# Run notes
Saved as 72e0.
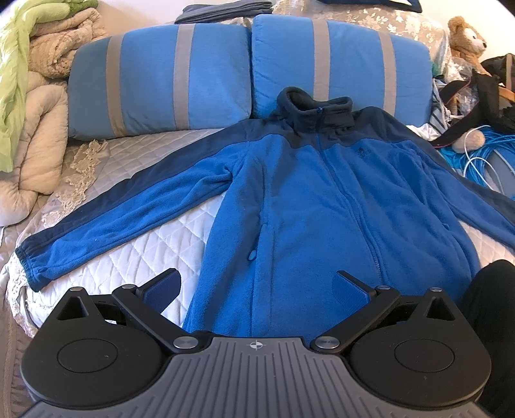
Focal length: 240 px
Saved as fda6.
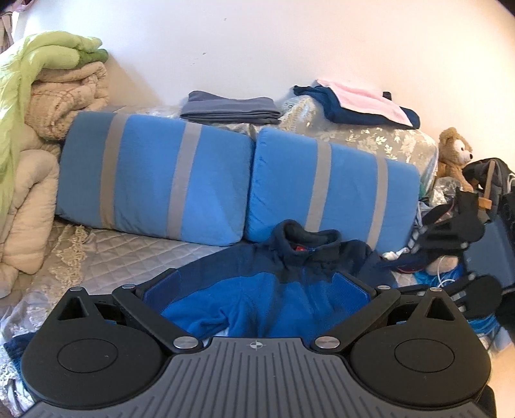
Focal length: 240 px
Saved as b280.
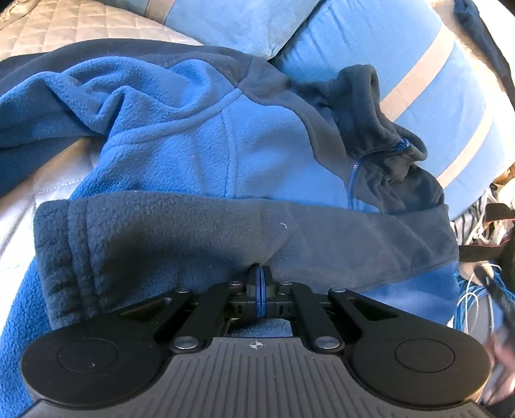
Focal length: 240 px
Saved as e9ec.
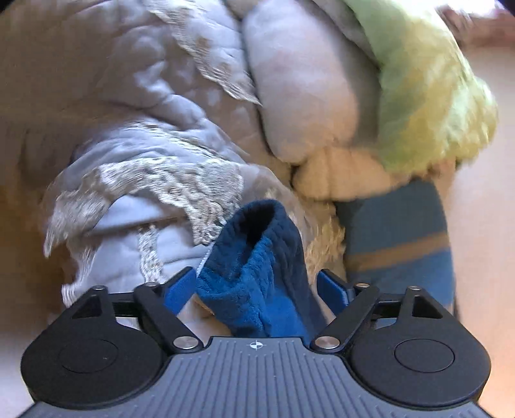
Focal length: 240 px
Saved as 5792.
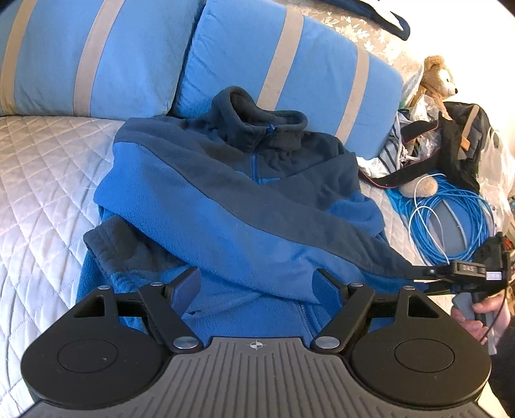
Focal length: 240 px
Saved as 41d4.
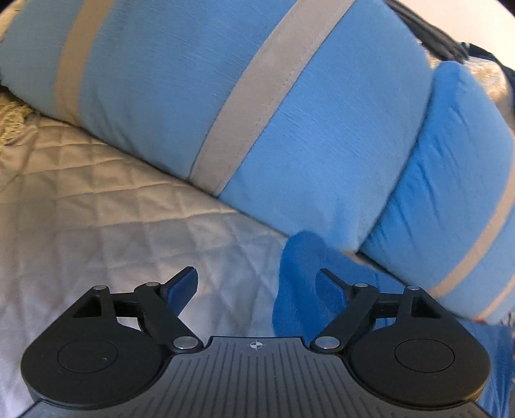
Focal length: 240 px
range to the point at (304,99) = 0.213 m
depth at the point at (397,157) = 0.241 m
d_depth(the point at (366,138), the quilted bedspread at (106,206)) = 0.038 m
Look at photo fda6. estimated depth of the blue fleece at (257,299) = 0.485 m
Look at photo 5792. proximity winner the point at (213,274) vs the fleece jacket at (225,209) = the point at (213,274)
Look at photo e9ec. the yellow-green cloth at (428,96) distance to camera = 0.207 m
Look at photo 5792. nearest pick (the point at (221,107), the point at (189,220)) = the point at (189,220)
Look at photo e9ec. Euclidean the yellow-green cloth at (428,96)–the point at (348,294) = 0.271 m
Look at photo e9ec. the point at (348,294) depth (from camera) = 0.098 m
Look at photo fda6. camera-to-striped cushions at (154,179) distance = 0.577 m
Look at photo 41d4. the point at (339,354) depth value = 0.057 m
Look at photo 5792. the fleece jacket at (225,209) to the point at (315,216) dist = 0.139 m
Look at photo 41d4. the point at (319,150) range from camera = 0.237 m
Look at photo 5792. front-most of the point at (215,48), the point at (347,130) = the point at (215,48)
